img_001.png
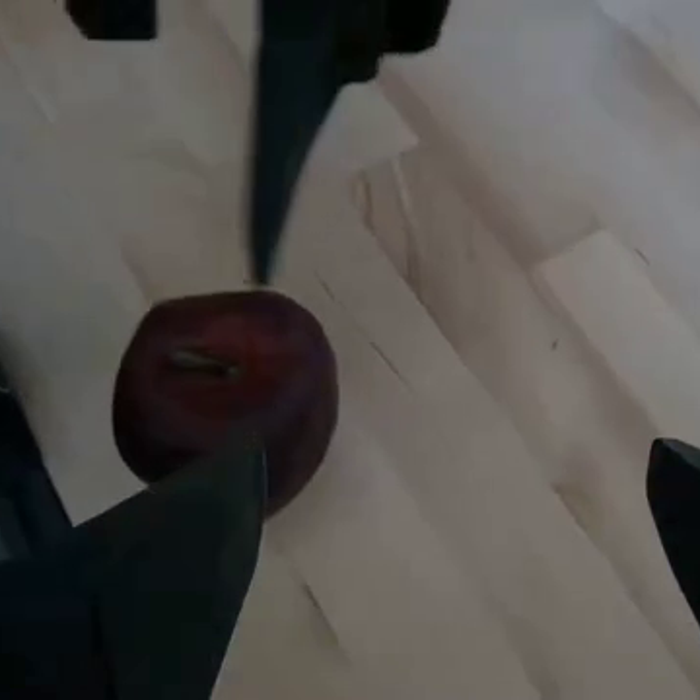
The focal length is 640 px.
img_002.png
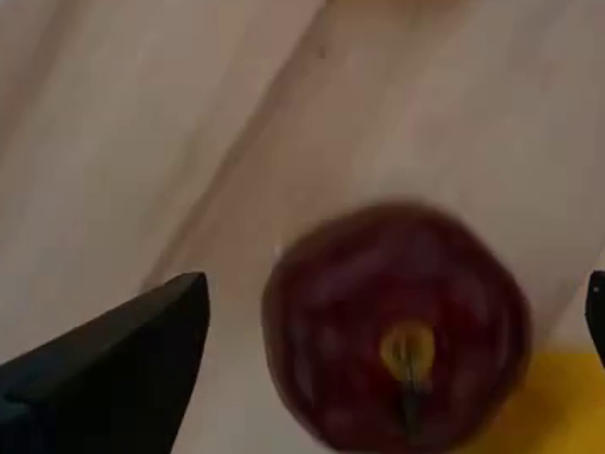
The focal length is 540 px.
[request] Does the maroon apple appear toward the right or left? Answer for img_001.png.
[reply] left
